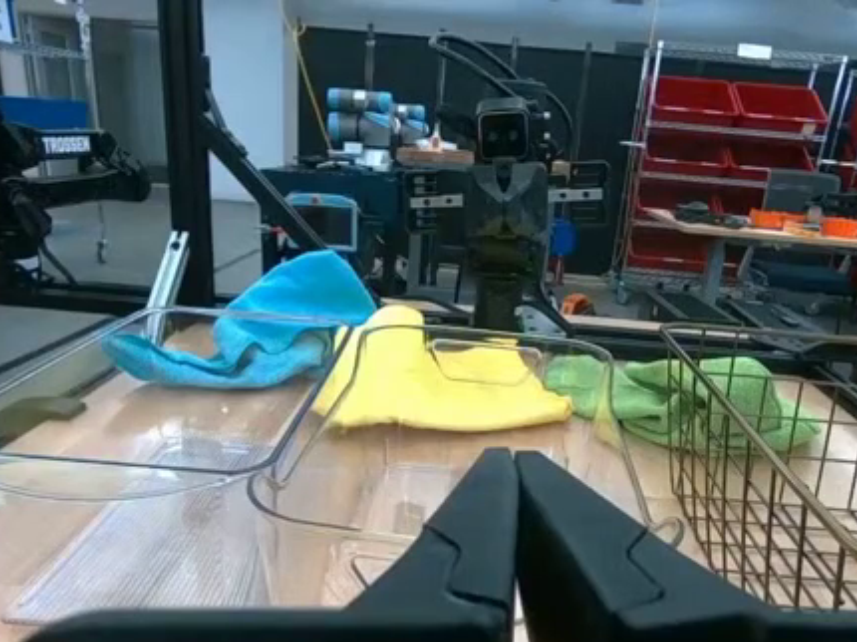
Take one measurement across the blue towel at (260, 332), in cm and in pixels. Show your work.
Physical span ≈ 22.6 cm
Edges: (148, 381), (366, 288)
Span in the image = √((366 - 148)² + (381 - 288)²) = 237 px
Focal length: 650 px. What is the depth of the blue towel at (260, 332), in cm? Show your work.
Distance = focal length × physical span / span in the image = 650 × 22.6 / 237 = 62.0 cm
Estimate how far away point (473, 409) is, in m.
0.533
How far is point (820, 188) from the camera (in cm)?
336.4
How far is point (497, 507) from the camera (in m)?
0.081
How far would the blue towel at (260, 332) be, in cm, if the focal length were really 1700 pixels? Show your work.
Distance = focal length × physical span / span in the image = 1700 × 22.6 / 237 = 162.1 cm
